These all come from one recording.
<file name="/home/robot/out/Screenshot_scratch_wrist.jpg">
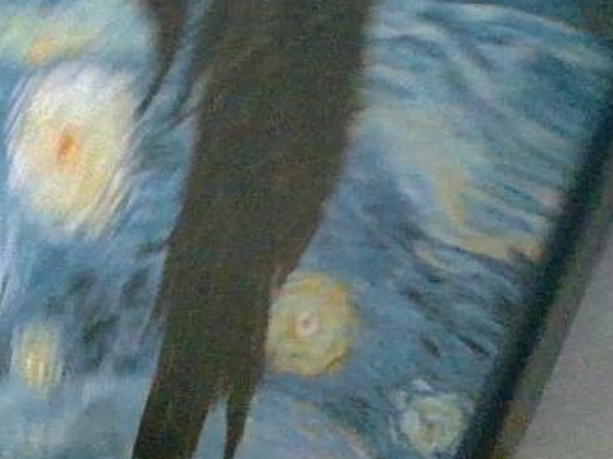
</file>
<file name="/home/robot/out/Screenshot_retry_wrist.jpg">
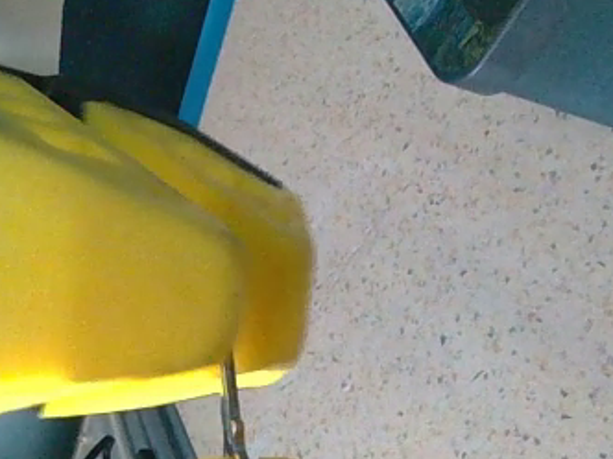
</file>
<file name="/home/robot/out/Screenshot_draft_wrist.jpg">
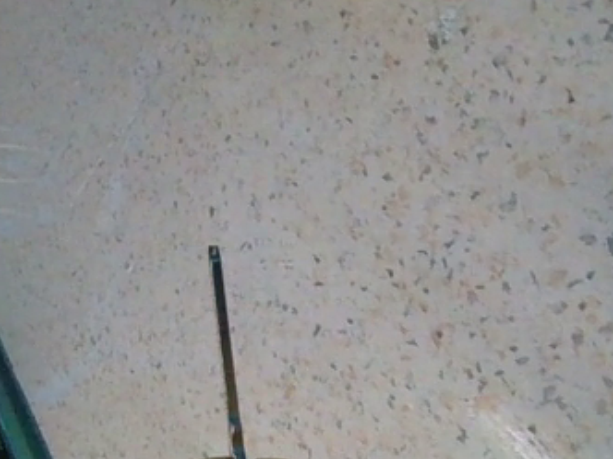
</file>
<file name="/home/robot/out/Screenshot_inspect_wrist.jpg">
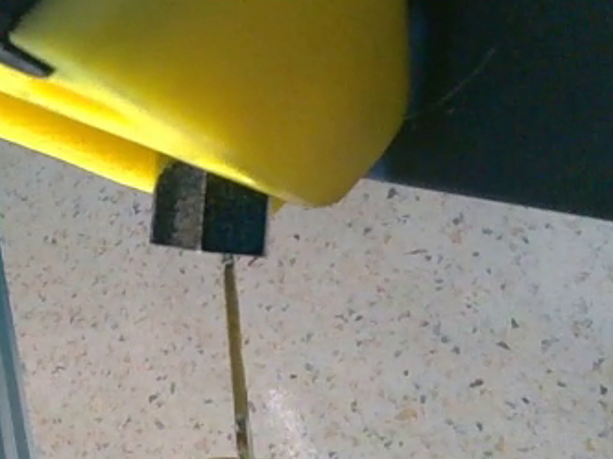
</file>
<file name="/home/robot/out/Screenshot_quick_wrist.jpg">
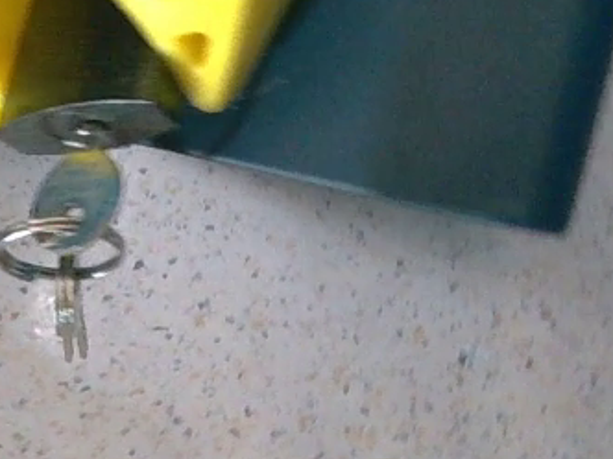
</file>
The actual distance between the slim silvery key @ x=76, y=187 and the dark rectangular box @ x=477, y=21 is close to 7.2 centimeters.
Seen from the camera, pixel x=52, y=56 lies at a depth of 11.0 centimeters.
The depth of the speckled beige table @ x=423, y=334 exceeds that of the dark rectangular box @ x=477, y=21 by 12.9 centimeters.
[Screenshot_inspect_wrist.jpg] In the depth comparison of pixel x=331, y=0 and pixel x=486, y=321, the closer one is pixel x=331, y=0.
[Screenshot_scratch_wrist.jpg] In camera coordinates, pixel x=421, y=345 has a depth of 7.8 centimeters.
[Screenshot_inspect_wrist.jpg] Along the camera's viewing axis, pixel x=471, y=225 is 24.6 centimeters out.
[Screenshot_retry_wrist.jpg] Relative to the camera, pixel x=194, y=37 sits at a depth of 70.3 centimeters.
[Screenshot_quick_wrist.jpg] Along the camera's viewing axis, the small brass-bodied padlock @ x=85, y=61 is 10.8 centimeters out.
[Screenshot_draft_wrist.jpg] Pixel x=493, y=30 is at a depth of 18.1 centimeters.
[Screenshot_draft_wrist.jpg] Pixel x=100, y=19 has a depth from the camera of 36.2 centimeters.
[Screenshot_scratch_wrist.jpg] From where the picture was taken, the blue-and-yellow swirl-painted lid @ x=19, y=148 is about 9.9 centimeters away.
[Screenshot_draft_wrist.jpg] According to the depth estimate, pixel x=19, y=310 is 44.5 centimeters from the camera.
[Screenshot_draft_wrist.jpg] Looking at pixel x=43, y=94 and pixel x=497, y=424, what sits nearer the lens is pixel x=497, y=424.
